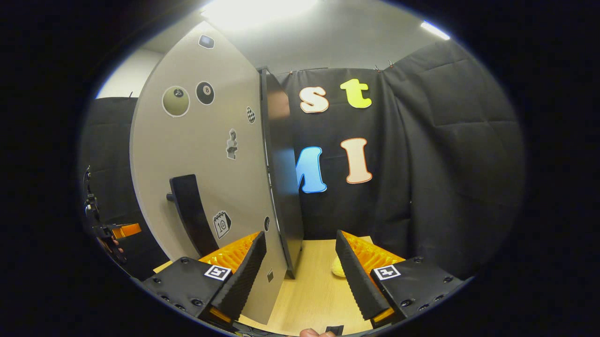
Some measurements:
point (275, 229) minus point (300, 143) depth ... -0.491 m
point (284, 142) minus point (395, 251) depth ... -0.195 m
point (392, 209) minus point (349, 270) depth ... 0.714 m
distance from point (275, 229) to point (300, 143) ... 0.631 m
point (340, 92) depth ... 0.888 m
